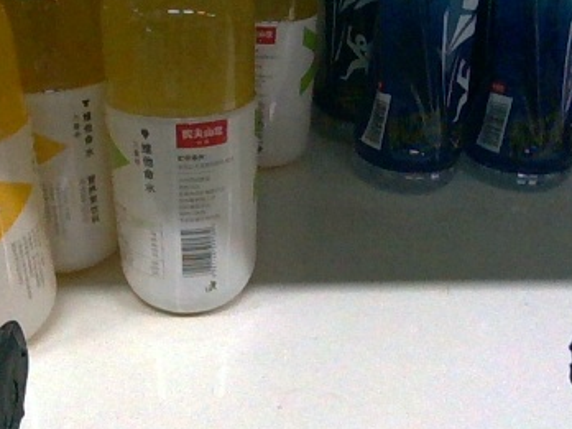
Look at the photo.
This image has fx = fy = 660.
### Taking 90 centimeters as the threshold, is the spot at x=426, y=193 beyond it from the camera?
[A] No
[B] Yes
[A]

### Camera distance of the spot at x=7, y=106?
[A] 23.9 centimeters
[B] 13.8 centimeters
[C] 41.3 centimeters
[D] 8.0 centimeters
[A]

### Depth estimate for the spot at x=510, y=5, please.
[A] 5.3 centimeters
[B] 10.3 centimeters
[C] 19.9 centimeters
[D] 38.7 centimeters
[D]

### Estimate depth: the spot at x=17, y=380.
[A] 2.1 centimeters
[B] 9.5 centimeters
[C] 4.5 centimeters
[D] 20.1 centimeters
[B]

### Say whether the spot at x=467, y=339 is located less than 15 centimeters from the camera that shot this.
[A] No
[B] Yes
[A]

